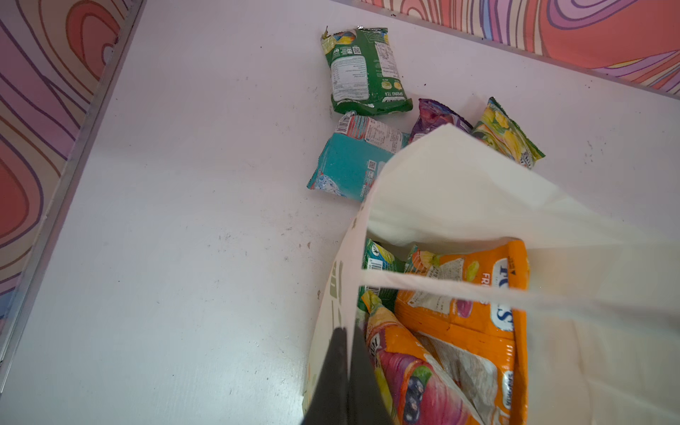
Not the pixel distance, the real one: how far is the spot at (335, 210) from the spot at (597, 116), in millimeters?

553mm

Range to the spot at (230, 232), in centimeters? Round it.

32cm

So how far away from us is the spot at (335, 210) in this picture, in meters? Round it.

0.35m

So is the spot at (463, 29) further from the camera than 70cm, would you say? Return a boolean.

false

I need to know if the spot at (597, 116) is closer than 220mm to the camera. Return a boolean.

false

